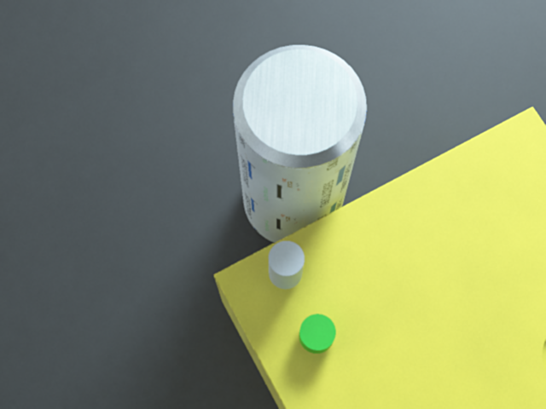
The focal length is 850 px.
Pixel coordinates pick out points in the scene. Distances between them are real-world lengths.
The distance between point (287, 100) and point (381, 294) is 0.102 metres.
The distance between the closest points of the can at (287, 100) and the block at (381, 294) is 0.004 metres.
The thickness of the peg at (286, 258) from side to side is 0.015 metres.
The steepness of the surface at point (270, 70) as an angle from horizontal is 0 deg.
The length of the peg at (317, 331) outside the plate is 0.013 metres.
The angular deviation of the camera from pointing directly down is 17 deg.
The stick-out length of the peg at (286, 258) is 0.028 metres.
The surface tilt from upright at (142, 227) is 90 deg.
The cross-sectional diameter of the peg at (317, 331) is 0.016 metres.
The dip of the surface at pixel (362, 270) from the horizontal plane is 0 deg.
